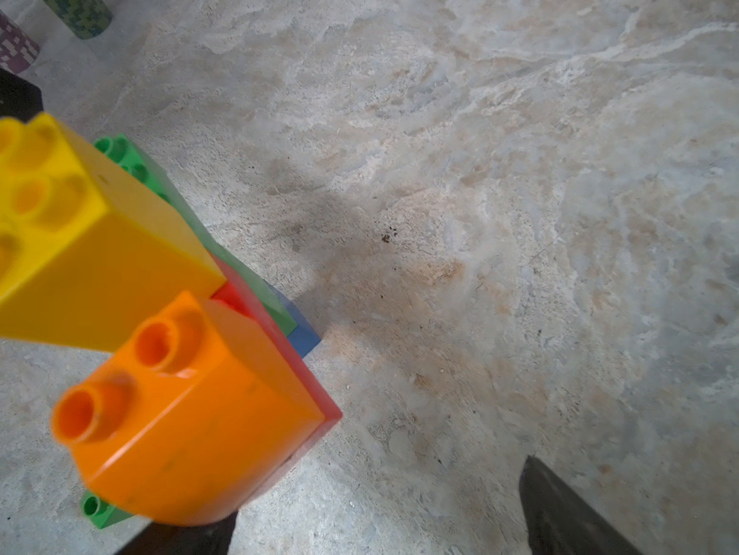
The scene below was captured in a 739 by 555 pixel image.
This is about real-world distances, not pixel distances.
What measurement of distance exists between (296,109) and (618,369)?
0.880 ft

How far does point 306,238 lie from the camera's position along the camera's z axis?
21.2 centimetres

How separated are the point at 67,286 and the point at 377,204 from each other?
171mm

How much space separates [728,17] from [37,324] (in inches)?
15.38

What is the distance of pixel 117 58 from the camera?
0.307 meters

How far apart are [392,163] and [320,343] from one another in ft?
0.413

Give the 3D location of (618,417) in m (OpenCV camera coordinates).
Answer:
(0.126, 0.066, 0.151)

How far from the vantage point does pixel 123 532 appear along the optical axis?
0.168 m

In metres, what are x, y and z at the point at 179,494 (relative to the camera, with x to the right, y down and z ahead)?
(-0.039, 0.041, 0.062)

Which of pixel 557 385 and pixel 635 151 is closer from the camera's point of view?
pixel 557 385

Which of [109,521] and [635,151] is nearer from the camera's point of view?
[109,521]

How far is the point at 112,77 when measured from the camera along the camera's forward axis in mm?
299

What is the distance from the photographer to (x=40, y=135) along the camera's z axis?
63 millimetres

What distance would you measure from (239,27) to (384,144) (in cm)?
19.0

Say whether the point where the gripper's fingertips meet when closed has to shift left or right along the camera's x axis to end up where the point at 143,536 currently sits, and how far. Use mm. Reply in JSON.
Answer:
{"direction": "left", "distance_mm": 50}

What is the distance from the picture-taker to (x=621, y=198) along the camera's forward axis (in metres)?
0.188

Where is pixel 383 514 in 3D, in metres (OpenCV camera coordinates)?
(0.007, 0.112, 0.152)

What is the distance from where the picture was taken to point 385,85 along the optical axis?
246 millimetres

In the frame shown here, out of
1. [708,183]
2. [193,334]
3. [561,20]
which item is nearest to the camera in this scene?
[193,334]

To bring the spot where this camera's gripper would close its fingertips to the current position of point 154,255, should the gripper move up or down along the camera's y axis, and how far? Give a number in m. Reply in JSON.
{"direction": "up", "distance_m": 0.060}

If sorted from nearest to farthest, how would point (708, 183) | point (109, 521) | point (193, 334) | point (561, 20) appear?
point (193, 334)
point (109, 521)
point (708, 183)
point (561, 20)

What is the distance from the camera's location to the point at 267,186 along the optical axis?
0.759ft

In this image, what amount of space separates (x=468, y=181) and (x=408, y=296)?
8.4cm

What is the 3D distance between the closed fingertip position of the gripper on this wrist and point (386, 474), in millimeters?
77

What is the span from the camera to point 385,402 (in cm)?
17.0

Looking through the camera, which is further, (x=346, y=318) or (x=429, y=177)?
(x=429, y=177)

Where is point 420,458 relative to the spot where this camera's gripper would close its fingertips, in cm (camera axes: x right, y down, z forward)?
(2.5, 3.3, 6.6)
